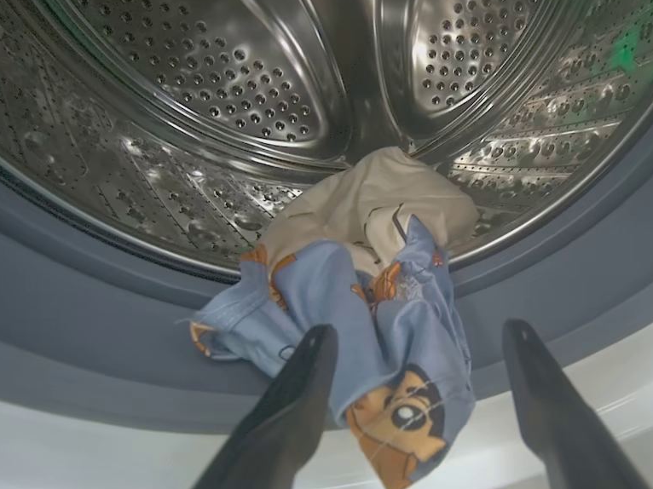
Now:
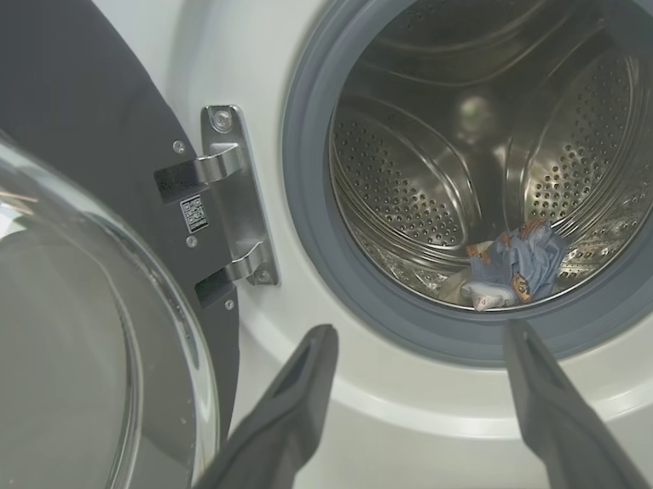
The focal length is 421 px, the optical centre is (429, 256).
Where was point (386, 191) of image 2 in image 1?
[169, 45]
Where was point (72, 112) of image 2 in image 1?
out of view
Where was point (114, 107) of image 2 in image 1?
out of view
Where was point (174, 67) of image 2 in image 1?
out of view
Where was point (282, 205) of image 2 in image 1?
out of view
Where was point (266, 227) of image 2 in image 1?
out of view
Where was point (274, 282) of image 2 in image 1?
out of view
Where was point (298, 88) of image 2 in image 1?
out of view
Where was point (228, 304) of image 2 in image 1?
out of view
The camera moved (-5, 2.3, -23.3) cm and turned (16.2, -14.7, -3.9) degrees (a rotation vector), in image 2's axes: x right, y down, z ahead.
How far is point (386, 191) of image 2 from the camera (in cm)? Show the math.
In image 1: (169, 45)
Lens distortion: small
Corrected for the turn = (169, 45) rotated by (-16.2, 14.7, 3.9) degrees = (324, 182)
Parallax in x = 324 - 386 = -62 px
Pixels from centre = 324 - 429 = -105 px
Depth = (focal length * move right - pixels from centre * move ahead) / parallax = (421 * (-5) - (-105) * (-23.3)) / (-62) = (-2105 - 2446.5) / (-62) = -4551.5 / (-62) = 73.4 cm
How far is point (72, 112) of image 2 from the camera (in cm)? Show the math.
In image 1: out of view, so can't triangulate
Estimated depth ≈ 19.4 cm
